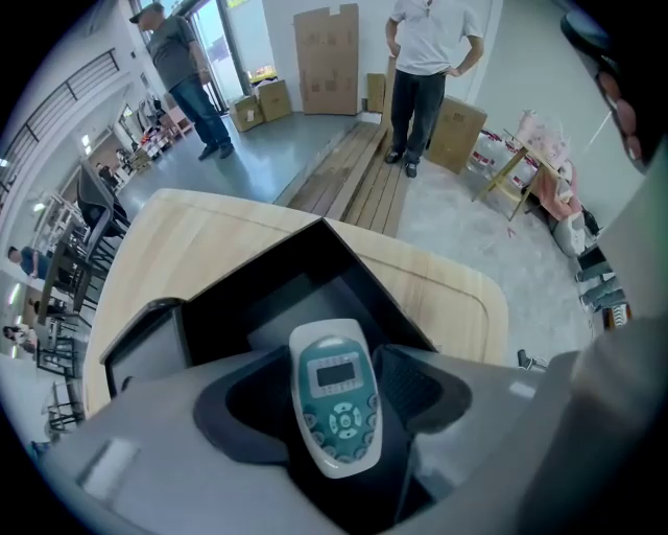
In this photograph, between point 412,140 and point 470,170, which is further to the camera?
point 470,170

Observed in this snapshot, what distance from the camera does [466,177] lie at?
1.296 metres

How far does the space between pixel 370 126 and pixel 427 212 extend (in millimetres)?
1165

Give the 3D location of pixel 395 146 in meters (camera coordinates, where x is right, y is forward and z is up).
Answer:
(0.481, 1.056, 1.008)

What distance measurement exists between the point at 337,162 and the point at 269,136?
0.826 metres

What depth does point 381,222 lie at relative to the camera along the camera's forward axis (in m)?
0.924

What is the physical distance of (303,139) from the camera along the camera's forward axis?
1.104 m

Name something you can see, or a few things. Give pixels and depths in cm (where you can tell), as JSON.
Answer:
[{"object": "remote control", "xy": [332, 379]}, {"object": "open black box", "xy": [355, 275]}, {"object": "wooden table", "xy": [210, 225], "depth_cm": 18.5}]

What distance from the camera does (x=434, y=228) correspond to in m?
1.016

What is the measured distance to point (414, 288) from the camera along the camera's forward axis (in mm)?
135

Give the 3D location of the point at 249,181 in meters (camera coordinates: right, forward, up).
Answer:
(-0.579, 0.906, 0.599)

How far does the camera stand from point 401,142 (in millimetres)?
991

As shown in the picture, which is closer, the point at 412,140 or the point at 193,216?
the point at 193,216

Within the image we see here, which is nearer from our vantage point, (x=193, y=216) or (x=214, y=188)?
(x=193, y=216)

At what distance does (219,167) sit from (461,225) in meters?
2.060

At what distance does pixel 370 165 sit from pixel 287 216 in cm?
122.5

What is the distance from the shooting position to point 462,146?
105.4 centimetres

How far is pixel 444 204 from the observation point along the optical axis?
111.4 cm
